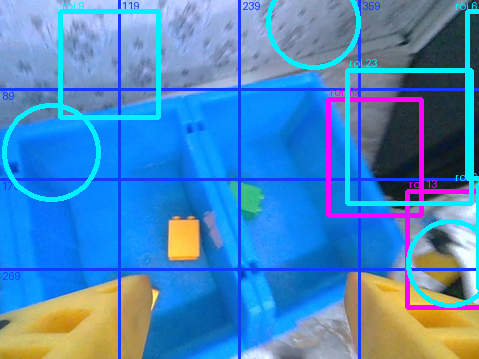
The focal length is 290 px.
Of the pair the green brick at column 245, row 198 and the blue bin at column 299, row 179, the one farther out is the blue bin.
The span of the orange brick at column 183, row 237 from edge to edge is 3.3cm.
